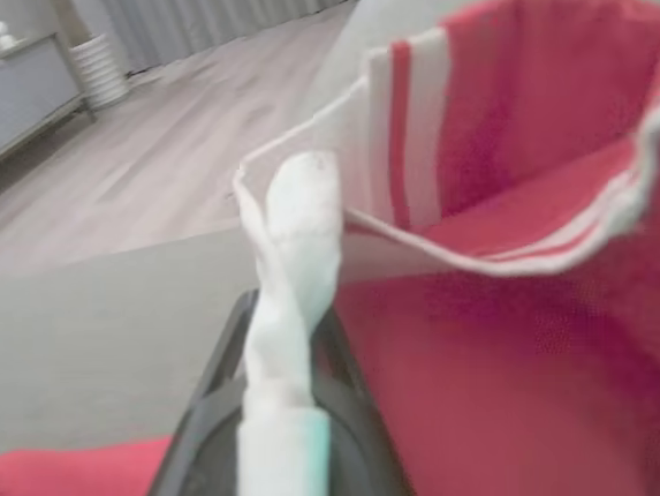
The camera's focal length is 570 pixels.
The spot at pixel (69, 412) lies at roughly 0.27 m from the camera.
The depth of the spot at pixel (243, 135) is 1.89 m.
From the lens, the spot at pixel (61, 8) is about 3.04 m away.
Of the spot at pixel (82, 16) and the spot at pixel (128, 272), the camera is closer to the spot at pixel (128, 272).
A string stretched from the spot at pixel (61, 8) to the spot at pixel (169, 34) would measure 0.82 m.
